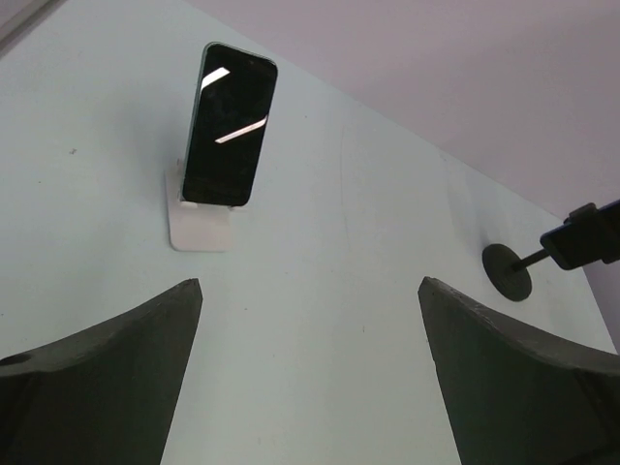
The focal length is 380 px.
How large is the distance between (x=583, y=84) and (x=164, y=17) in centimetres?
72.1

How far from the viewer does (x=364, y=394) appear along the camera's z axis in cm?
41.5

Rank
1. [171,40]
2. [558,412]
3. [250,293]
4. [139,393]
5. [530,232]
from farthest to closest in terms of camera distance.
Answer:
[530,232], [171,40], [250,293], [139,393], [558,412]

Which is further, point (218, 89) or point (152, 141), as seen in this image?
point (152, 141)

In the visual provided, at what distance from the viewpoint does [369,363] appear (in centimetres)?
43.9

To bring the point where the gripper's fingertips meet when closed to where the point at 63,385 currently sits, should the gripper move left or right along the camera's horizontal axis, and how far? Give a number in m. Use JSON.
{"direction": "left", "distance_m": 0.045}

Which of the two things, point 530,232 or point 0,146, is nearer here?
point 0,146

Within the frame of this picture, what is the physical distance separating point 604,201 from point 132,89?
1.026 meters

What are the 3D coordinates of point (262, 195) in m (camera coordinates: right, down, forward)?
(-0.065, -0.051, 0.481)

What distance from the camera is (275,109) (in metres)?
0.579

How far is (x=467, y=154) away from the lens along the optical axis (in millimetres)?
818

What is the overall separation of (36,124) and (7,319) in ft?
0.658

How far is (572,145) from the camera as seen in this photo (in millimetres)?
782

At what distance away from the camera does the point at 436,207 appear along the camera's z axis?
0.677 metres

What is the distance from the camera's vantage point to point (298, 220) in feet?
1.616

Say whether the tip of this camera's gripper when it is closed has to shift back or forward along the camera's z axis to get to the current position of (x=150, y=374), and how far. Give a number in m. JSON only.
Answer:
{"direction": "back", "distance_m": 0.044}

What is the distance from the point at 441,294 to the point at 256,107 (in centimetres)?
27.9

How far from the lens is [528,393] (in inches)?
2.92

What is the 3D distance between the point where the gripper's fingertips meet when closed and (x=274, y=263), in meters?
0.294

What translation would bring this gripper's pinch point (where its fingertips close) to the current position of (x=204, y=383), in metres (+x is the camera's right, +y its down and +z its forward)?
(-0.095, 0.115, 0.189)

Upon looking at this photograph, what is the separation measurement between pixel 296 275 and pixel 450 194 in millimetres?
418

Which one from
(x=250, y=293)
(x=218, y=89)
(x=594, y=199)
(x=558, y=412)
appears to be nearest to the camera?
(x=558, y=412)

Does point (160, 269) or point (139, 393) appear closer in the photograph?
point (139, 393)

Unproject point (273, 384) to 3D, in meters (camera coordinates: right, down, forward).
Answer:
(-0.039, 0.145, 0.370)

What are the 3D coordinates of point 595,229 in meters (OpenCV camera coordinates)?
(0.400, -0.009, 0.532)

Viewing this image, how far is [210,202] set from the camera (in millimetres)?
370

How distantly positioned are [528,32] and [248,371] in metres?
0.673
